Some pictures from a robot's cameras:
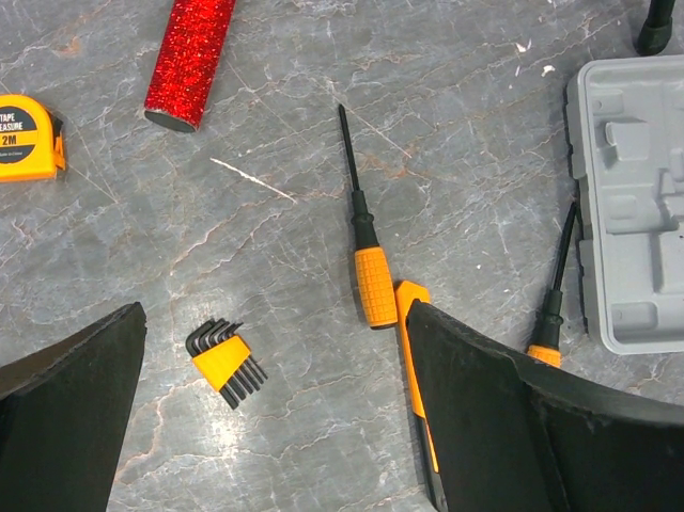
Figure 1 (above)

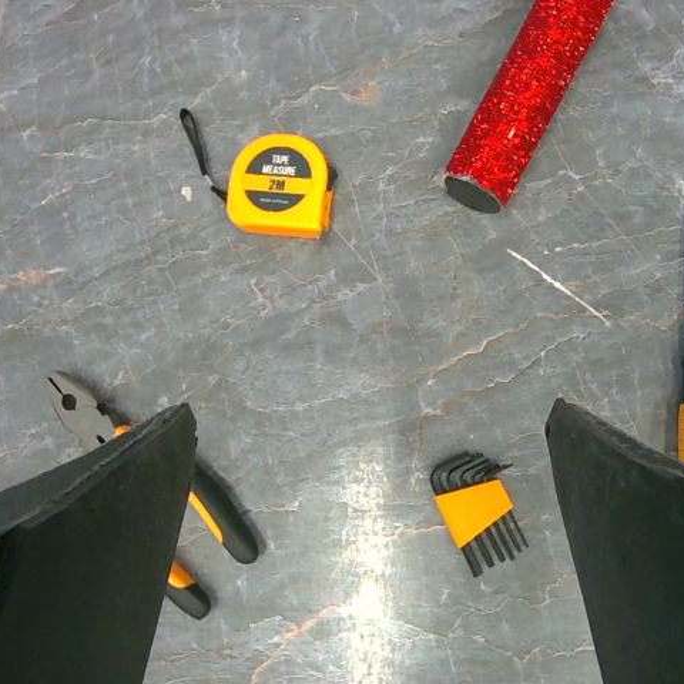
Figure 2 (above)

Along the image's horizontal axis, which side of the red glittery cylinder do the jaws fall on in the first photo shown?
right
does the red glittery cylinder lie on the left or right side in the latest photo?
right
